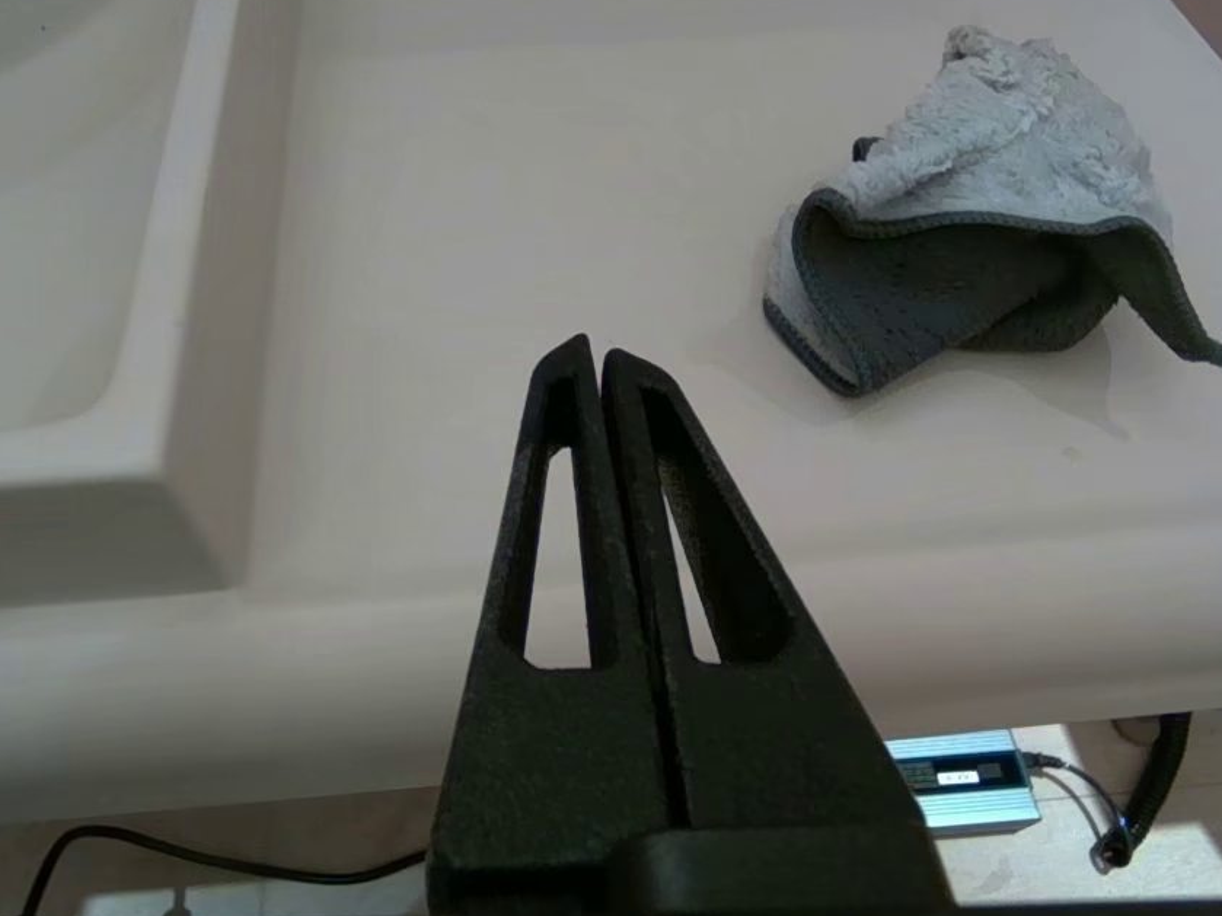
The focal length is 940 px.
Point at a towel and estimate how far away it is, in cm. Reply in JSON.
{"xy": [978, 239], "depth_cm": 25.9}
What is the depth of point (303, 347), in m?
0.28
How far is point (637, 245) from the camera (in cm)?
30.5
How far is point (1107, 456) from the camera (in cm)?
26.7
